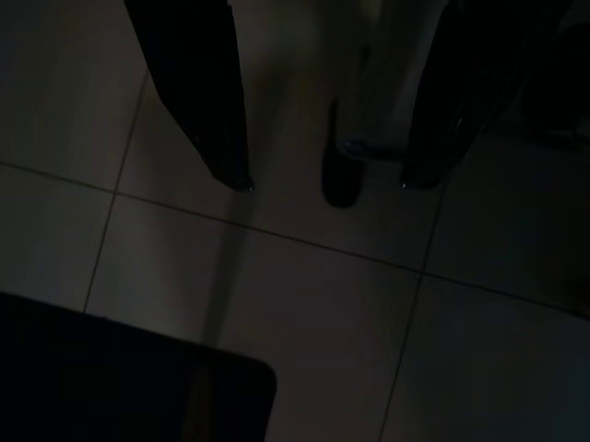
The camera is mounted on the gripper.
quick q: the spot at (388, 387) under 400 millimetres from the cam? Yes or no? no
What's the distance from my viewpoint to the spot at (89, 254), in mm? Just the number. 642
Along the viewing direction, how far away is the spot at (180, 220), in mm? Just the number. 646
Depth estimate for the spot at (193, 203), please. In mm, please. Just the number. 648
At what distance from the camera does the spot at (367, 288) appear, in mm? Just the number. 634
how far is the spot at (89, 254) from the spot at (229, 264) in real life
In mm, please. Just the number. 242
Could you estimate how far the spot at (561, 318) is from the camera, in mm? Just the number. 633
